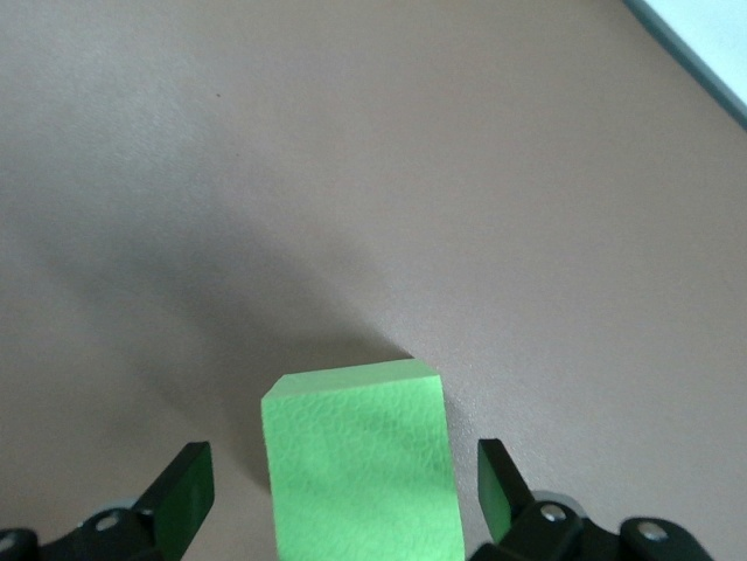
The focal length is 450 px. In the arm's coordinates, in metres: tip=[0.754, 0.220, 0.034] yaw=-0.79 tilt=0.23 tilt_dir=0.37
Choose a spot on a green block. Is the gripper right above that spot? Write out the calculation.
Green block: pixel (356, 437)
Going straight down, the gripper lands at: (346, 446)
Gap right in the image ~ 0.002 m
Gap up in the image ~ 0.009 m
Image right, in the arm's axes = (cos(yaw), sin(yaw)) = (cos(-0.79), sin(-0.79)) = (0.704, -0.710)
Image up, in the arm's axes = (-sin(yaw), cos(yaw)) = (0.710, 0.704)
Move = gap right * image right + gap up * image up = 0.002 * (0.704, -0.710) + 0.009 * (0.710, 0.704) = (0.008, 0.005) m
Target = tip + move = (0.754, 0.220) + (0.008, 0.005) = (0.762, 0.225) m
Length of the move = sqrt(0.008**2 + 0.005**2) = 0.009 m
Lined up (within 0.02 m)? 0.009 < 0.02, so yes
